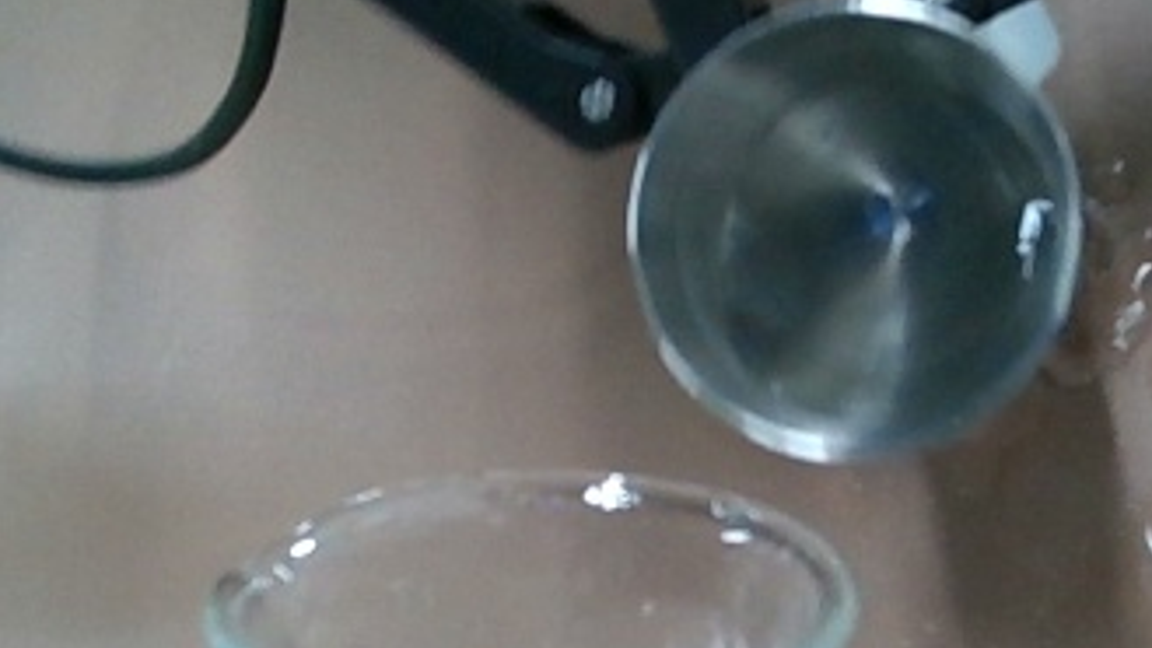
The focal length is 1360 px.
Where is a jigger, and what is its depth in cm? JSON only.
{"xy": [852, 225], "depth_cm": 17.2}
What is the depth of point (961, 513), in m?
0.25
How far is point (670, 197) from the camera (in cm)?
17.0
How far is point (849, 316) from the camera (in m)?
0.17
